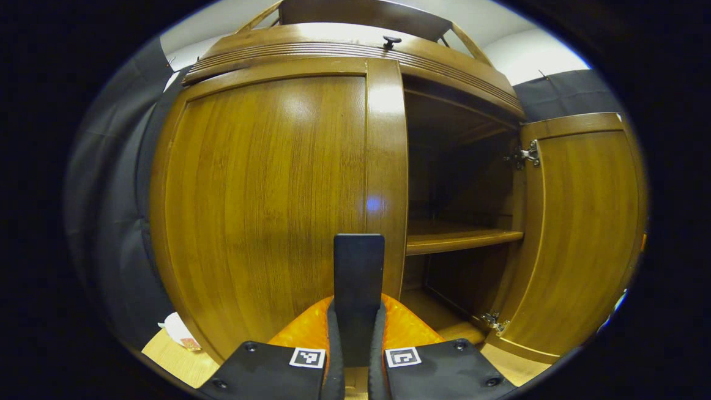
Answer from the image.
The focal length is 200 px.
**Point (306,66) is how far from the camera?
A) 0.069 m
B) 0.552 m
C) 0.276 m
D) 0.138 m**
D

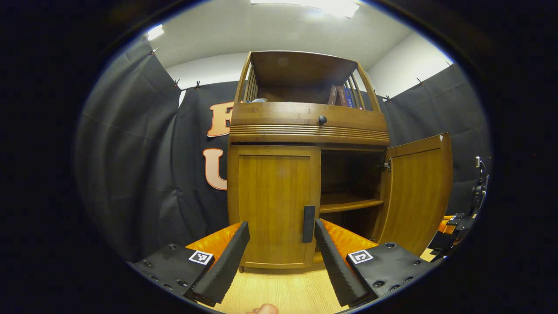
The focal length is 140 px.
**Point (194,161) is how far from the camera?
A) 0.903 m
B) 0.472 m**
A

